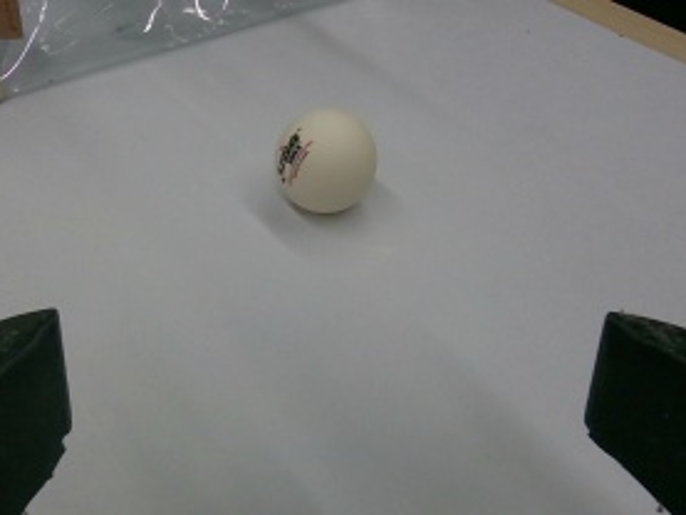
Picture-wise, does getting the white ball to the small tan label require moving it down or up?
up
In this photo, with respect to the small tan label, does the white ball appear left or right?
right
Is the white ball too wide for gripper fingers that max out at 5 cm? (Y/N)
N
